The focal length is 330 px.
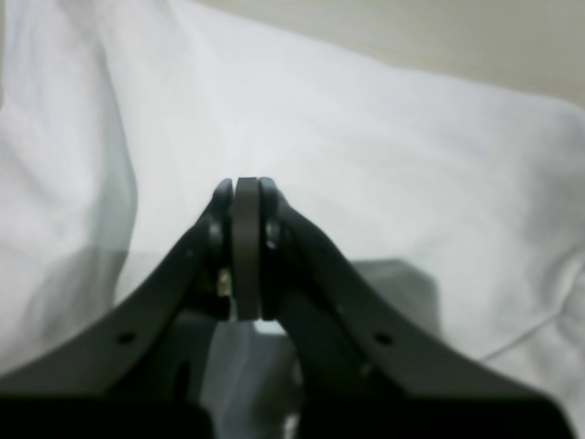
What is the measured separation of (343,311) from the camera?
65 millimetres

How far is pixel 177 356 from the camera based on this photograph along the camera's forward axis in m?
0.066

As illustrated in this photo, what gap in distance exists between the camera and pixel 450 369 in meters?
0.053

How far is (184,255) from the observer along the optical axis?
0.081 metres

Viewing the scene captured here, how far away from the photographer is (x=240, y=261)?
9.4 cm

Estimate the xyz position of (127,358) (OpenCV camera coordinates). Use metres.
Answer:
(-0.026, 0.022, 0.051)

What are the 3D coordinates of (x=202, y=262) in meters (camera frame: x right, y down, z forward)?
(-0.022, 0.010, 0.080)

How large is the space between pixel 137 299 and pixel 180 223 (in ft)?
0.252

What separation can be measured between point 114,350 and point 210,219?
4.6 centimetres

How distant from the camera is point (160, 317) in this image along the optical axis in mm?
62

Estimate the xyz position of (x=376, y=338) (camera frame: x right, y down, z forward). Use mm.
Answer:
(15, 21, 60)

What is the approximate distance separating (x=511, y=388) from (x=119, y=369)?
57 millimetres

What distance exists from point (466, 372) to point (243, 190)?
0.235 feet

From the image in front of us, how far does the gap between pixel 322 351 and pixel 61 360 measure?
0.049 m

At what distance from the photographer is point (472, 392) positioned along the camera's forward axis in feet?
0.158

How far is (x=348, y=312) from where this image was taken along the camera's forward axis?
65 mm

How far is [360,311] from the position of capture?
0.216 ft
